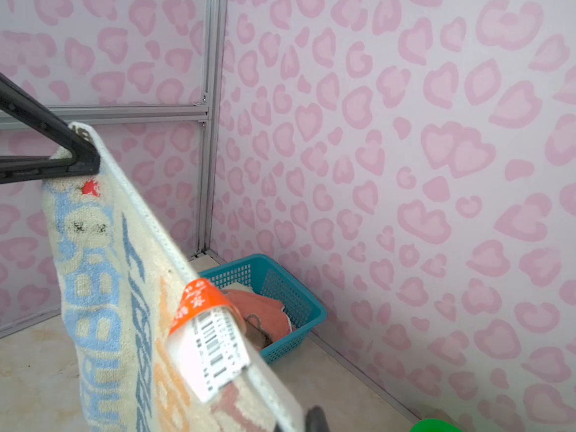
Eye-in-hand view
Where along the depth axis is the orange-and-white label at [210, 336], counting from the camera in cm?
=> Around 10.5 centimeters.
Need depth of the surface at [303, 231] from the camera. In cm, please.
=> Around 80.0 centimeters.
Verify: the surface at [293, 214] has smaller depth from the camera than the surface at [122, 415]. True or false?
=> False.
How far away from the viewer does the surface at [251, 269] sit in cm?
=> Around 87.6 centimeters.
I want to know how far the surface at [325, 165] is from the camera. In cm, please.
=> Around 72.3 centimeters.
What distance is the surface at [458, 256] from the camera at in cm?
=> Around 57.8 centimeters.
